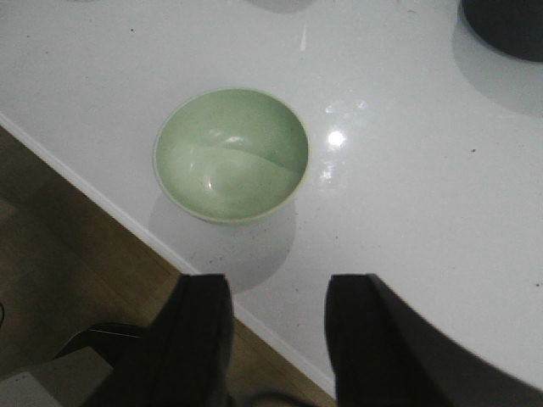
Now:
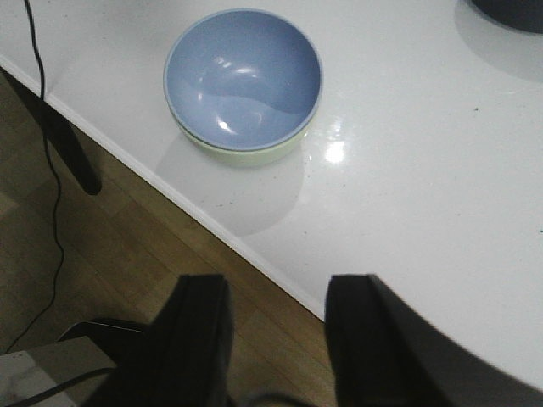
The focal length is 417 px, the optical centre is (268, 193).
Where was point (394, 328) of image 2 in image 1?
on the gripper
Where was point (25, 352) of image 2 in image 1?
[28, 373]
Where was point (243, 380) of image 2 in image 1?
[244, 383]
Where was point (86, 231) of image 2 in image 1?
[86, 236]
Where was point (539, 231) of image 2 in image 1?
[534, 286]
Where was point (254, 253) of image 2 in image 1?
[246, 313]
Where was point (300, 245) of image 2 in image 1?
[292, 305]
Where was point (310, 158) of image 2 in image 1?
[301, 207]
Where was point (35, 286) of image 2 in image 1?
[37, 291]
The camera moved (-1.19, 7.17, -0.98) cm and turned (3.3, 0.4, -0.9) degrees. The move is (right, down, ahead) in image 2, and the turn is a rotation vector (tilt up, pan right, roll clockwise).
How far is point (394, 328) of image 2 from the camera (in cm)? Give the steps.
Same point in image 1: it moves with the camera, so can't triangulate
Depth ~ 8.4 cm
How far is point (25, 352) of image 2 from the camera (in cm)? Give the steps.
Same point in image 1: (28, 373)
Lens distortion: small
Corrected for the turn = (28, 373) rotated by (-3.3, -0.4, 0.9) degrees = (14, 399)
Parallax in y = 399 - 352 = 47 px
Pixels from centre = 399 - 193 = 206 px
Depth = (focal length * move down - pixels from centre * move ahead) / parallax = (417 * 7.17 - 206 * (-0.98)) / 47 = (2989.89 - (-201.88)) / 47 = 3191.77 / 47 = 67.9 cm
